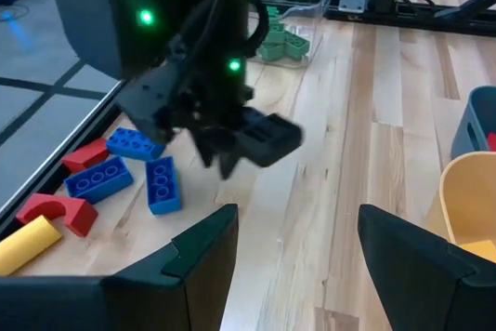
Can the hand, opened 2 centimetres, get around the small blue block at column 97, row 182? No
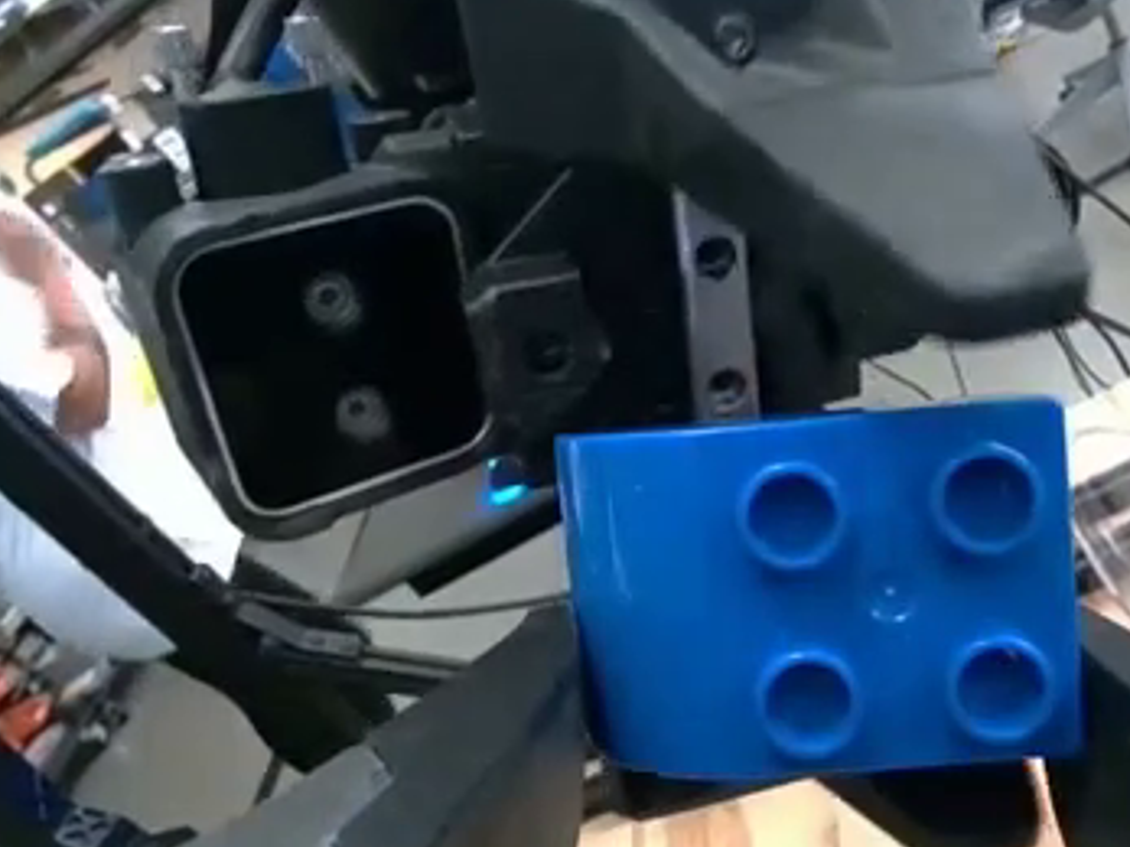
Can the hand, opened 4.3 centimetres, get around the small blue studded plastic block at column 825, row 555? Yes
